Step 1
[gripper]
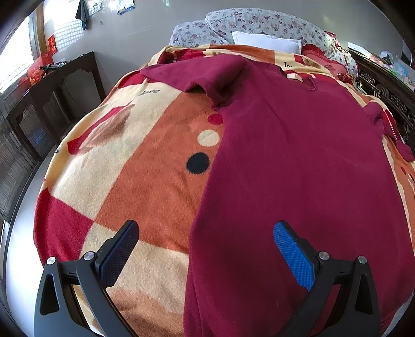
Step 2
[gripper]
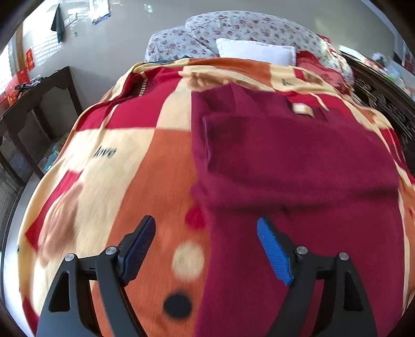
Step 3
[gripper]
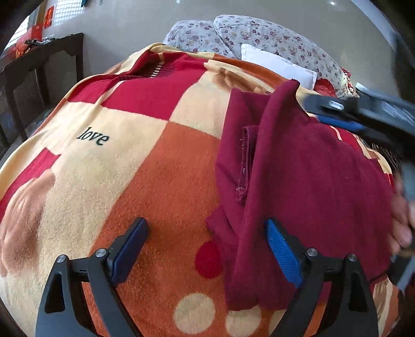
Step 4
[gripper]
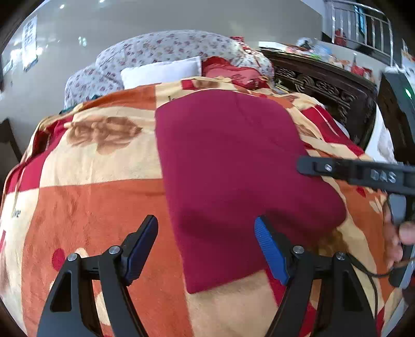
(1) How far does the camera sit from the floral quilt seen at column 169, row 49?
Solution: approximately 25.4 in
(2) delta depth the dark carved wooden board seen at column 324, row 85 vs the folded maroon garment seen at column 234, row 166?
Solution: approximately 21.7 in
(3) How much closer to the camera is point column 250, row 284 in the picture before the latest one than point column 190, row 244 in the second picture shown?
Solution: 2.2 in
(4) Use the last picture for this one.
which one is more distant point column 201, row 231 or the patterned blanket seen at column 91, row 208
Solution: the patterned blanket seen at column 91, row 208
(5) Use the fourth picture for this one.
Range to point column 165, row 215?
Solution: approximately 6.9 in
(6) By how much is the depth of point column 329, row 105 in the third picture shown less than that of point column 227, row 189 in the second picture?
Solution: 2.7 in
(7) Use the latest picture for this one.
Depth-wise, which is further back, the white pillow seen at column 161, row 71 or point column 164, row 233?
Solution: the white pillow seen at column 161, row 71
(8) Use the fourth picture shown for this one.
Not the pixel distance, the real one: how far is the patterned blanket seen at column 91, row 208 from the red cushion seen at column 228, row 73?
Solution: approximately 34.1 in
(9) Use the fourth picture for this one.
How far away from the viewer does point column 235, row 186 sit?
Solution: approximately 5.4 in
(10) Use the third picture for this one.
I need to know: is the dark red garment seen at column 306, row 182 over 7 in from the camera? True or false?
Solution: false
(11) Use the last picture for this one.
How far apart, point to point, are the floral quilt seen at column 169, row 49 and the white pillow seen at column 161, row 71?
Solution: approximately 7.3 in
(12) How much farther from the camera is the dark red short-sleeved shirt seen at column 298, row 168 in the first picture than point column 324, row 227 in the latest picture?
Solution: 2.0 in
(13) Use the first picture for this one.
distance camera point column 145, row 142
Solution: approximately 8.5 in
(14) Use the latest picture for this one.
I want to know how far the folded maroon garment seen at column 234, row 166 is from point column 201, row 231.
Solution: approximately 2.6 in
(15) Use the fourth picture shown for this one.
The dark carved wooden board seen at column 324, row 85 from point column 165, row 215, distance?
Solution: approximately 44.9 in
